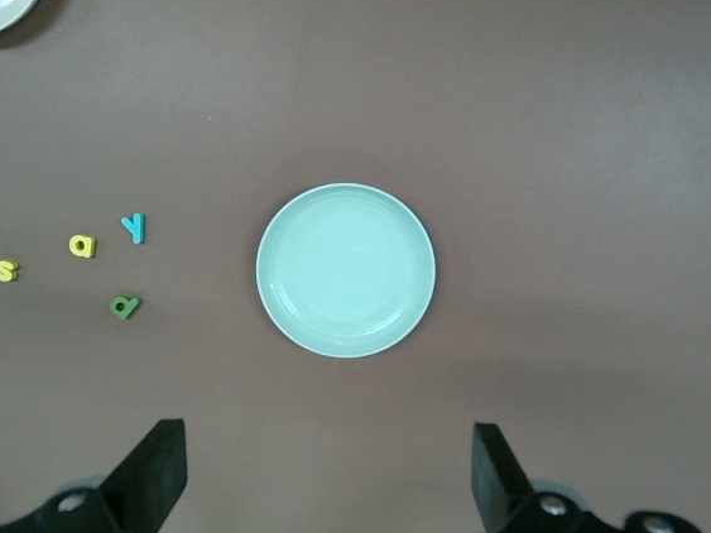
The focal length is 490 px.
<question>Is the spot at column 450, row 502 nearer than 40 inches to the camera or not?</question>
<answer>Yes.</answer>
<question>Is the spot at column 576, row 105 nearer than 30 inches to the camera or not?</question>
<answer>Yes.</answer>
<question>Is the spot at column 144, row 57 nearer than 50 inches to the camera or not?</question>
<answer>Yes.</answer>
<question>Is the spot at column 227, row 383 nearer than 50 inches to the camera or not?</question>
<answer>Yes.</answer>
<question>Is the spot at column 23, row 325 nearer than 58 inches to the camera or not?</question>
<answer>Yes.</answer>
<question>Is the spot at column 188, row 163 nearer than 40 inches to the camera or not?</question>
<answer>Yes.</answer>
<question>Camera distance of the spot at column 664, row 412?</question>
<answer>Roughly 23.2 inches from the viewpoint.</answer>
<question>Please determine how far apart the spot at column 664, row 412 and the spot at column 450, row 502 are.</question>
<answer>My estimate is 11.3 inches.</answer>
